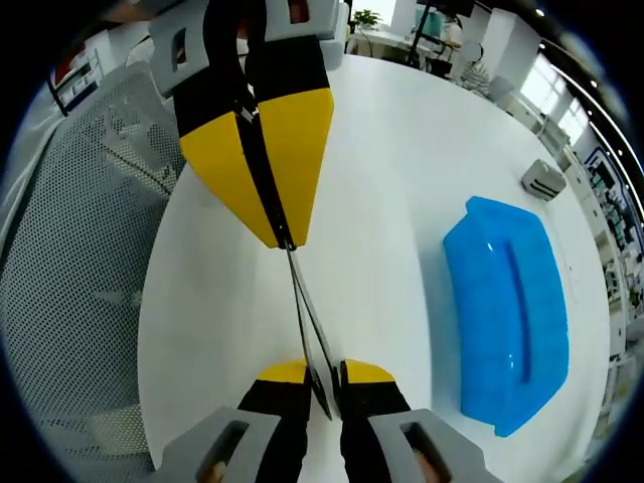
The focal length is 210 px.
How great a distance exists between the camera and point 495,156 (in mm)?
248

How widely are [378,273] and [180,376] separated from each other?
0.162 meters

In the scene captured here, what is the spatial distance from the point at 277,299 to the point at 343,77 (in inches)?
15.97

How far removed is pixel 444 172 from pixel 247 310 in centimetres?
23.9

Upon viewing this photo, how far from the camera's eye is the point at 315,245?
0.499ft

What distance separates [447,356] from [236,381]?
0.147 metres

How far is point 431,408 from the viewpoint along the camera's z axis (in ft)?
0.361

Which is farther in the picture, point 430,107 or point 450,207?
point 430,107

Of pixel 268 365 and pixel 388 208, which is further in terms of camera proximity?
pixel 388 208

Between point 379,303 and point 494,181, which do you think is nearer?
point 379,303

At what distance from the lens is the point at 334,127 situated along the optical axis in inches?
8.41

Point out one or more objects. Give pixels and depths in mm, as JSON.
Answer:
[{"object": "thin tweezers", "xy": [316, 327], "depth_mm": 123}]

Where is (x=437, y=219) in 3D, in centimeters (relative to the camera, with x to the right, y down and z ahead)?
(10.2, -3.3, 17.2)

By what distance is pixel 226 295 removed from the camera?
0.133 m

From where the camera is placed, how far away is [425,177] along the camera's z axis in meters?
0.193

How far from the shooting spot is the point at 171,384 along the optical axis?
10.1 centimetres

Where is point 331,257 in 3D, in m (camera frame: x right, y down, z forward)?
(0.005, 0.000, 0.150)

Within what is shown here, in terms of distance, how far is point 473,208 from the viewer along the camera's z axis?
0.116 m
